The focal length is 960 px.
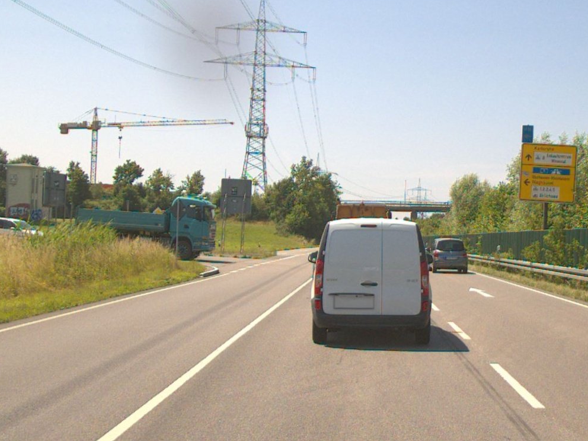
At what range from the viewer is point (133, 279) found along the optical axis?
31067 mm

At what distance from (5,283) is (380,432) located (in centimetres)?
1674

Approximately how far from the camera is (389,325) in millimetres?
13261

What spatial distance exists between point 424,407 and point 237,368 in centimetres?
328

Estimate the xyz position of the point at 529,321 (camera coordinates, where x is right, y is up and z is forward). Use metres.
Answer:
(4.49, -1.85, 18.00)

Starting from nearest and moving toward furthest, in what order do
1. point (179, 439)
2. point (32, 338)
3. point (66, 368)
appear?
1. point (179, 439)
2. point (66, 368)
3. point (32, 338)

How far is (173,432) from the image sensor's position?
25.4ft

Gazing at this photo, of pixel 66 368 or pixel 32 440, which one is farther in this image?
pixel 66 368

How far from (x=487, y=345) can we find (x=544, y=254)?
22613 mm

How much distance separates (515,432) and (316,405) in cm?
204

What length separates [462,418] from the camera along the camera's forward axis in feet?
26.9

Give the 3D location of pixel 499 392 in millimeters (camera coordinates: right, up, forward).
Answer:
(2084, -1663, 9576)

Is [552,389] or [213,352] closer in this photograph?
[552,389]

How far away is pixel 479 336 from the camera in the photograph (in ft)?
49.7

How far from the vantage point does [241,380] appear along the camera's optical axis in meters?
10.5

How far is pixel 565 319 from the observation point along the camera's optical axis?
18750 millimetres

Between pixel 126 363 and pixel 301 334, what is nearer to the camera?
pixel 126 363

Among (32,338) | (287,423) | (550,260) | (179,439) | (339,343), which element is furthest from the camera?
(550,260)

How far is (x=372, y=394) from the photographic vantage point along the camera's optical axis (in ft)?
31.0

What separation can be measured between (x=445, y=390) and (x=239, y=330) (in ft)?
22.2

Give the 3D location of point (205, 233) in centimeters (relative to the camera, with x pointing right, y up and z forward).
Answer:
(-493, -69, 5427)

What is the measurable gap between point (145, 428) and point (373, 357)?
495 cm

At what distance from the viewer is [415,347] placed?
1359cm
